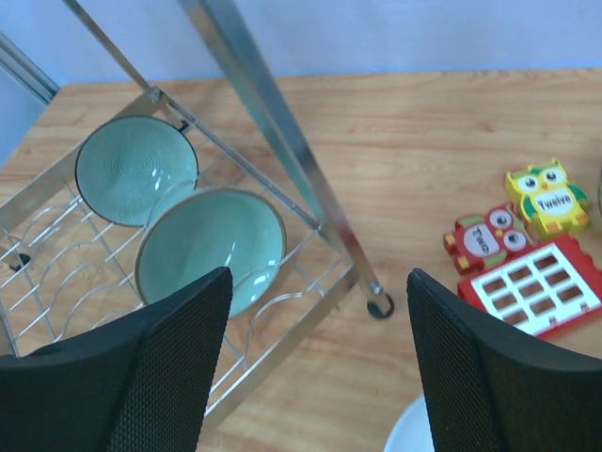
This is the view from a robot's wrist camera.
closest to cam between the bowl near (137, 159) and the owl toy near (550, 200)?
owl toy
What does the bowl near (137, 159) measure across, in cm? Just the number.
11.3
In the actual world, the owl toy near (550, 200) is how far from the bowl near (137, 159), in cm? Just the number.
39.6
